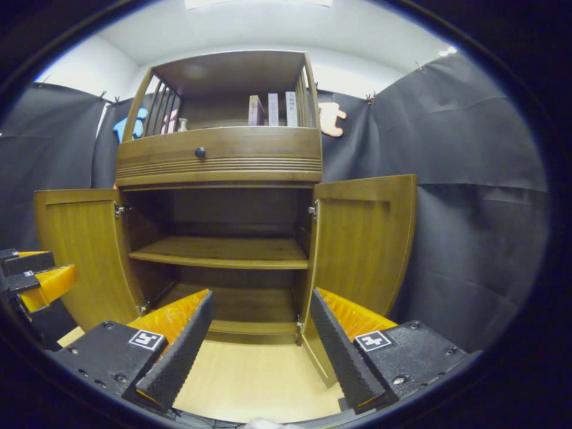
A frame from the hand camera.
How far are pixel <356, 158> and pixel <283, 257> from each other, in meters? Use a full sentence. Between pixel <356, 158> and pixel <283, 257>, the distance is 0.763m.
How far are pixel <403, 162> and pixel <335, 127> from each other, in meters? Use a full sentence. Between pixel <403, 162> and pixel <335, 127>, the distance is 0.423m.
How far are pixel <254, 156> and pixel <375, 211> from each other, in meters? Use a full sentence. Between pixel <254, 156> and pixel <375, 211>, the distance is 0.290m.
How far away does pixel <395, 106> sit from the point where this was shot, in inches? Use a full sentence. The depth of pixel <395, 106> is 28.5in.
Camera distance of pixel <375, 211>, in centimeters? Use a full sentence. The estimated depth of pixel <375, 211> from the camera is 22.5cm.
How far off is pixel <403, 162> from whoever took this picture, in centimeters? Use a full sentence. The distance between the lens and pixel <403, 162> is 77.9cm.
